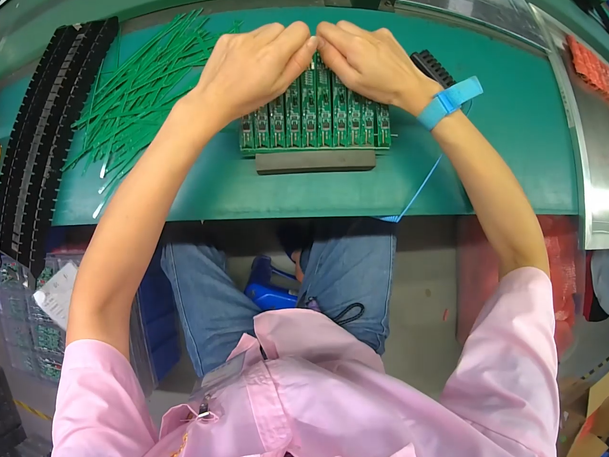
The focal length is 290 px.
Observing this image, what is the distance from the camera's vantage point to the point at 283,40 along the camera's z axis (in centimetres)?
21.2

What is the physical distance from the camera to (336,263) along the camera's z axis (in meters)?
0.554

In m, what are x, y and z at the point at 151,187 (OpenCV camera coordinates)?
(-0.126, -0.035, 0.218)

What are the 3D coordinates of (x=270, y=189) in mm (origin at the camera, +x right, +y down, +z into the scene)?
(-38, -44, 329)

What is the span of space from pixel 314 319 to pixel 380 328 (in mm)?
139

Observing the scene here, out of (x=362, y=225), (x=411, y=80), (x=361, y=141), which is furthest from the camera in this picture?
(x=362, y=225)

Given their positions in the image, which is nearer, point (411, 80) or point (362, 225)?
point (411, 80)

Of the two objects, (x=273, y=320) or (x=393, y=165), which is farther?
(x=273, y=320)

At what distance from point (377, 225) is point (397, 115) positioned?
24.5cm

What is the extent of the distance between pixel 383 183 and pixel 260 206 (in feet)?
0.479

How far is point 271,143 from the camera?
30.2 centimetres

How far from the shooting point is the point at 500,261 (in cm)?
27.1

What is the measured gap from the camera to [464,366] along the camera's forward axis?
222 millimetres

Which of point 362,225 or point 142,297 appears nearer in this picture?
point 362,225

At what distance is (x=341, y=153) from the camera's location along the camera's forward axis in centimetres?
31.1

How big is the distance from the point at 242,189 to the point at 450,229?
0.947 m

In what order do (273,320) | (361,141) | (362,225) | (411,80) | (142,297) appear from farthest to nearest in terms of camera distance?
(142,297) → (362,225) → (273,320) → (361,141) → (411,80)

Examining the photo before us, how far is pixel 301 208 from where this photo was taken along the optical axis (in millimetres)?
332

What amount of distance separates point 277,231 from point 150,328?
56.7 centimetres

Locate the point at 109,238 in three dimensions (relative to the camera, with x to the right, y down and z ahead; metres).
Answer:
(-0.163, 0.009, 0.208)

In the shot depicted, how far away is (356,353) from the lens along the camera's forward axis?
0.428 meters

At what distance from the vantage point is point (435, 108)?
9.72 inches

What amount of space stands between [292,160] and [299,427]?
26.9 cm
